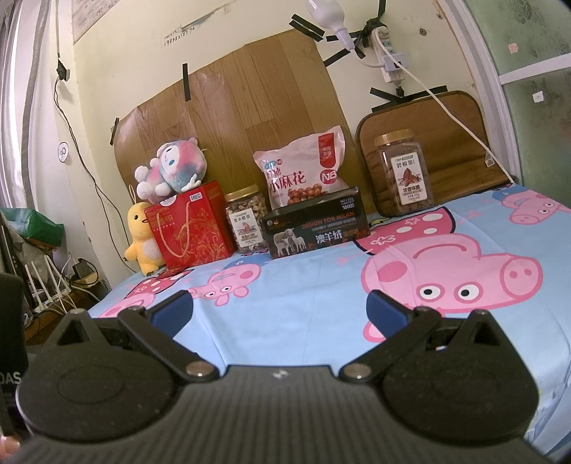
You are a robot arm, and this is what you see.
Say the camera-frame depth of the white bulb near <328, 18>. 18.2 inches
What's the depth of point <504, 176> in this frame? 18.2 inches
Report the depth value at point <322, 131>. 25.4 inches
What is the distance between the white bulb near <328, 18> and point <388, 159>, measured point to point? 14.2 inches
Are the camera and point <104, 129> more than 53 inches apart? no
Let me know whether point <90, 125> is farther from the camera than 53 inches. no
